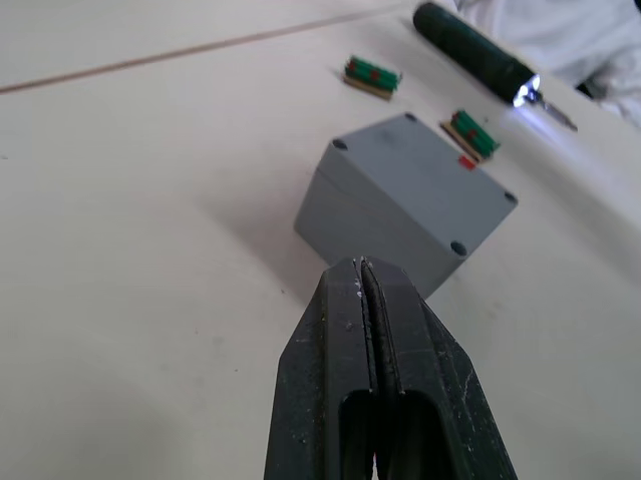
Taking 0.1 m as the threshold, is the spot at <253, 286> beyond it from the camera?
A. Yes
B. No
A
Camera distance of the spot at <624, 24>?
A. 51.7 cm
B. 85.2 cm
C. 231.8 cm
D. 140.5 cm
B
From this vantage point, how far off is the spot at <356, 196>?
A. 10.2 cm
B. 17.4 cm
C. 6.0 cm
B
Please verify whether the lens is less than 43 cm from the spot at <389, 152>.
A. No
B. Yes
B
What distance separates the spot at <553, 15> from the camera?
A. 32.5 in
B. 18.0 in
A
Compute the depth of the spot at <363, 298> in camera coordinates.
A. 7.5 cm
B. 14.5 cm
A
